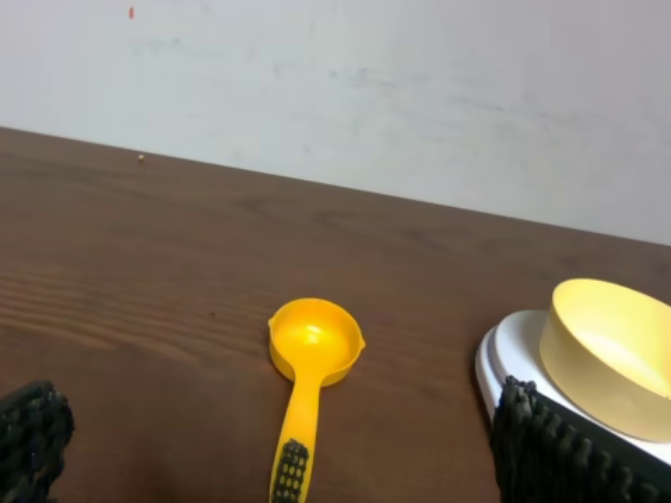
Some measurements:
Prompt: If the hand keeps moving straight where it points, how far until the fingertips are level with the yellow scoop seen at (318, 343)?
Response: 8.1 inches

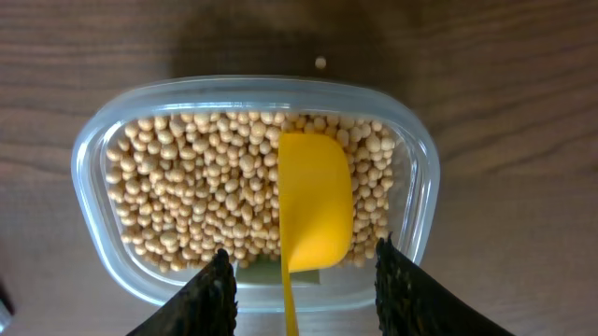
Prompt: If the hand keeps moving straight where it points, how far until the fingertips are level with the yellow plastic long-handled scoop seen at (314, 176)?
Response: 1.8 inches

